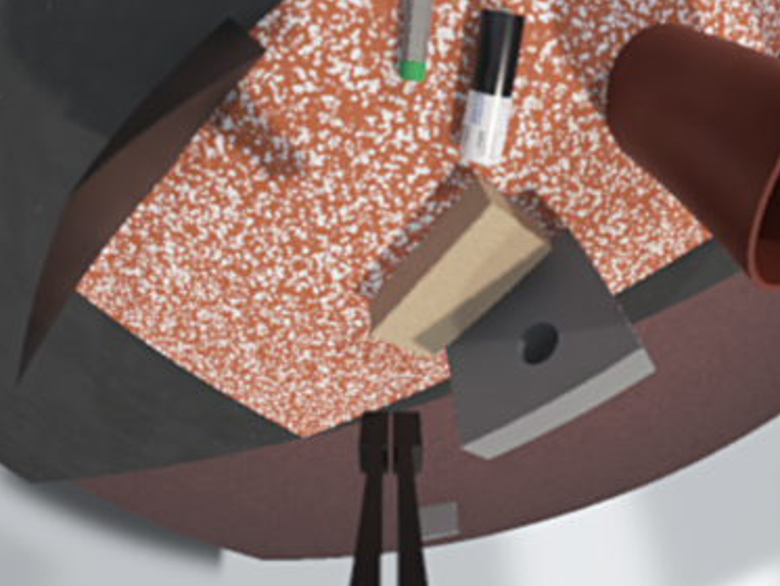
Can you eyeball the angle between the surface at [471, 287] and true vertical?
90 deg
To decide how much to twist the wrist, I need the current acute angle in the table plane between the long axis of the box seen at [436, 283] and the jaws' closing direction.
56 deg
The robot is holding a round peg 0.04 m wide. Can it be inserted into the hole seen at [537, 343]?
No
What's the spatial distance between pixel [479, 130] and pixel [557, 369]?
0.11 m
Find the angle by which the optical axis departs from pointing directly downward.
42 deg
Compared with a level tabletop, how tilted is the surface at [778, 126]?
90 deg
